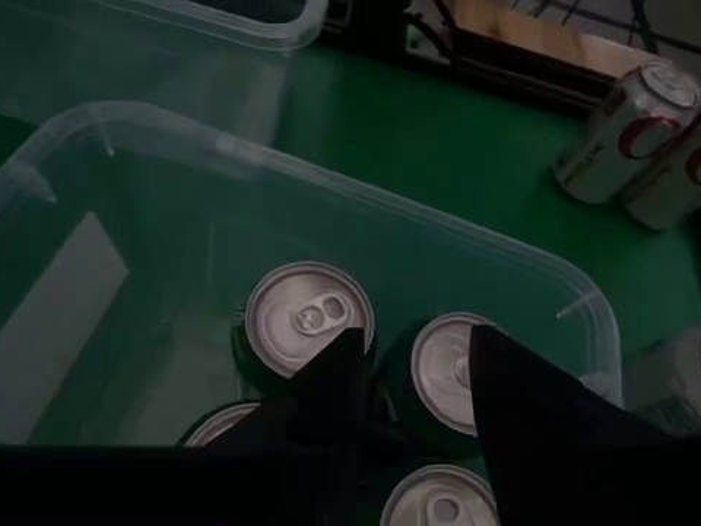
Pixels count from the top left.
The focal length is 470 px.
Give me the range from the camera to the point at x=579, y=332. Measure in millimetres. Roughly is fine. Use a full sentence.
The camera is separated from the point at x=579, y=332 by 207 mm.
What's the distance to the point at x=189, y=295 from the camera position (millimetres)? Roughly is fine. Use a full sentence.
The distance from the camera to the point at x=189, y=295 is 311 mm.
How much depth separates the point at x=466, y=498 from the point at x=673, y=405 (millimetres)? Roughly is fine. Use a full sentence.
Measured from the camera, the point at x=673, y=405 sits behind the point at x=466, y=498 by 73 mm.
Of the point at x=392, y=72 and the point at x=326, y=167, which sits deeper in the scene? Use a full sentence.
Comparing the point at x=326, y=167 and the point at x=392, y=72, the more distant object is the point at x=392, y=72.
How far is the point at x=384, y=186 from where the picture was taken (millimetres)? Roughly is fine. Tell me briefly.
The point at x=384, y=186 sits 416 mm from the camera.
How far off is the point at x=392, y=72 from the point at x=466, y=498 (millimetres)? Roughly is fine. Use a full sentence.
The Euclidean distance from the point at x=466, y=498 to the point at x=392, y=72 measures 432 mm.
